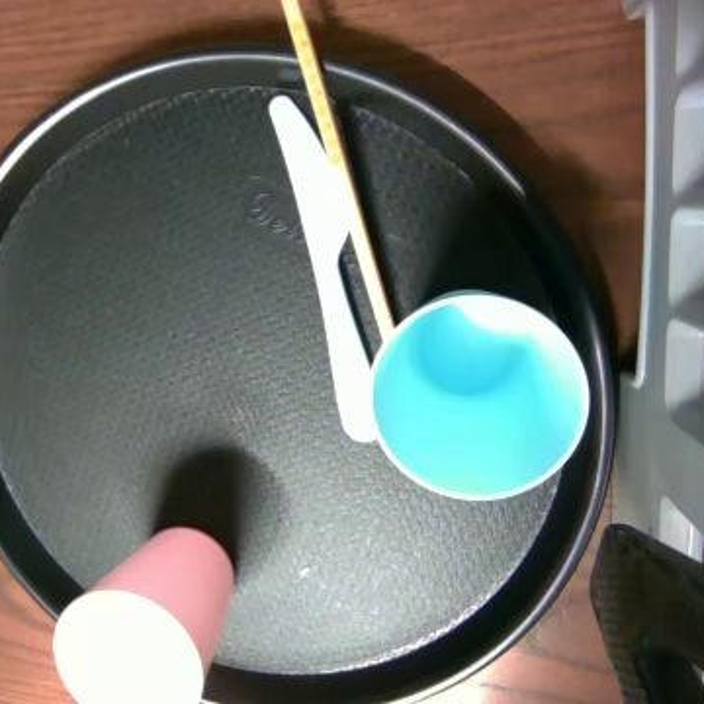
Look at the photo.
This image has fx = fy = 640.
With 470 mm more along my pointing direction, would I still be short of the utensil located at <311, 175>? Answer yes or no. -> no
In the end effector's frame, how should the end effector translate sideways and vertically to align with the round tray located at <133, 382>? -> 78 mm left; 94 mm down
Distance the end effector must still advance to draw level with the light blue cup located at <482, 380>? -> 194 mm
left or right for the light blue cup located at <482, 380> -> right
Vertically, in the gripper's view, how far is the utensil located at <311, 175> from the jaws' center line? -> 21 mm up
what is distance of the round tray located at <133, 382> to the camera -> 357 mm
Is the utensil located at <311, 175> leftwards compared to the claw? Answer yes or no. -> no
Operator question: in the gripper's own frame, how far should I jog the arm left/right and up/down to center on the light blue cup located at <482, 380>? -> 98 mm right; 66 mm down
